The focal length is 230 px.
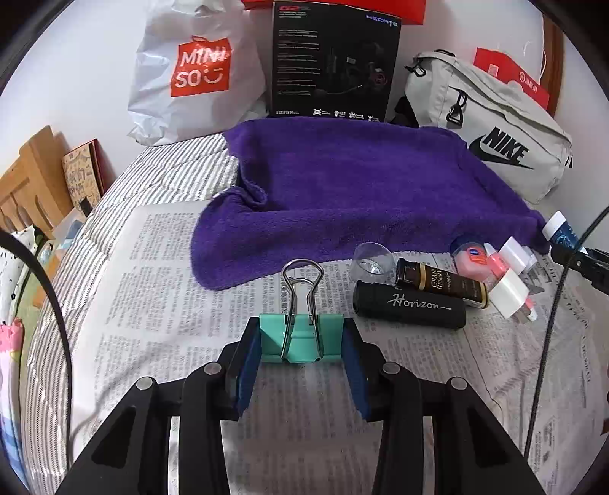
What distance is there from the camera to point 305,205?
0.633 ft

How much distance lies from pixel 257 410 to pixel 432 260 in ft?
0.531

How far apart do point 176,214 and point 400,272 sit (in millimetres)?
188

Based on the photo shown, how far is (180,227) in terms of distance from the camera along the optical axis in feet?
0.577

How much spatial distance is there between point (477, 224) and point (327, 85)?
327mm

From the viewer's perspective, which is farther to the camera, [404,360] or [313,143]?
[313,143]

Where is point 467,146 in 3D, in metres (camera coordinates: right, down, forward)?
(0.284, -0.200, 0.284)

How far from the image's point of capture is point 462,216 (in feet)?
0.479

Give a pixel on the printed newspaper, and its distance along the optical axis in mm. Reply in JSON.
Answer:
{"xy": [160, 289], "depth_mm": 139}

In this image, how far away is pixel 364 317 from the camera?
135 millimetres

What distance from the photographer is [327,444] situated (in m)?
0.086

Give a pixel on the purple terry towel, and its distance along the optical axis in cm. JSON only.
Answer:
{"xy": [342, 190], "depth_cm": 20.9}

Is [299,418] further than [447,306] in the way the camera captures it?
No

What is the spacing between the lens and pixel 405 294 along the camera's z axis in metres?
0.133

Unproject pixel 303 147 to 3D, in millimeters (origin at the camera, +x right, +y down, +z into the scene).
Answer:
(3, -145, 266)

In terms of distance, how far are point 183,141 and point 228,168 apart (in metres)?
0.154

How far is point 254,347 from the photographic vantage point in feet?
0.304

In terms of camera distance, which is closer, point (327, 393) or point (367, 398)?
point (367, 398)

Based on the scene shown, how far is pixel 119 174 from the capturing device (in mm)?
478

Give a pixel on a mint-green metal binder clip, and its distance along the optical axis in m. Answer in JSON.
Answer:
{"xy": [300, 337], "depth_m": 0.107}
